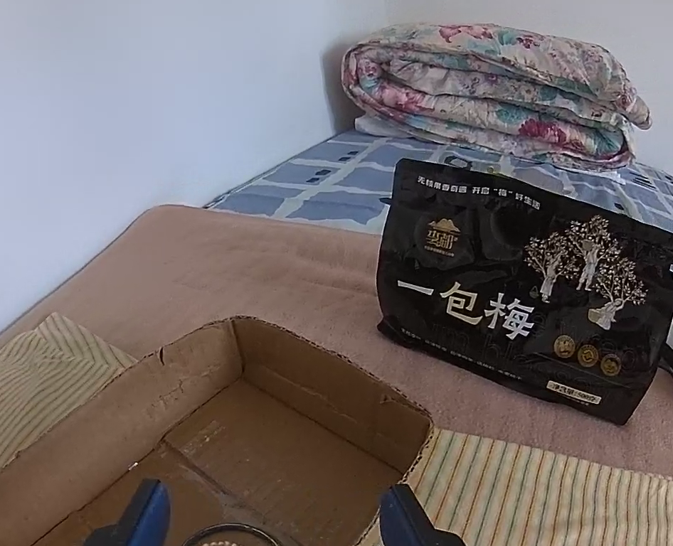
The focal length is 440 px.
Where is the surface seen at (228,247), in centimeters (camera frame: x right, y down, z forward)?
(-12.9, -3.4, 52.5)

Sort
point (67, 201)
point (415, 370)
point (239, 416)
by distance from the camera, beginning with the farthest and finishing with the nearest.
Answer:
point (67, 201) > point (415, 370) > point (239, 416)

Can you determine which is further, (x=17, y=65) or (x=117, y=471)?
(x=17, y=65)

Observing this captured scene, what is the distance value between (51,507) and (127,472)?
6.0cm

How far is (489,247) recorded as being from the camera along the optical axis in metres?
0.316

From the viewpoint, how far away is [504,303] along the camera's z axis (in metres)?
0.316

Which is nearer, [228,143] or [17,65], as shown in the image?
[17,65]

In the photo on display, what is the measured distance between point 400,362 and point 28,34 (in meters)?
0.542

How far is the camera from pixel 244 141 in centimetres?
79.9

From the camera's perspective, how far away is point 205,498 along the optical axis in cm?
23.1

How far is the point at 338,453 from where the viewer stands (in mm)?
262

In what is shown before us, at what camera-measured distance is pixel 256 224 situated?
0.573 metres

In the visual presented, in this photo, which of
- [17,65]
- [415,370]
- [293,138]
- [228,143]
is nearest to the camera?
[415,370]

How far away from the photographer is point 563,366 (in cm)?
29.3

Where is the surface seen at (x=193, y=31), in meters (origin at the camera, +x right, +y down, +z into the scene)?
(-0.208, -0.410, 0.616)

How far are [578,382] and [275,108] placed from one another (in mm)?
779

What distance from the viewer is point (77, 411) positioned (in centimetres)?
21.9

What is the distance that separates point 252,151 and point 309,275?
0.458 metres

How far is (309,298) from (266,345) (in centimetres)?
14.2

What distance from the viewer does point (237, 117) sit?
0.767m

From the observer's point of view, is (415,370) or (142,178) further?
(142,178)

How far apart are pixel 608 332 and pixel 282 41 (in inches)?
32.85

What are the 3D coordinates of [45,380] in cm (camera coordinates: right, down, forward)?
(-25.6, 8.5, 31.7)
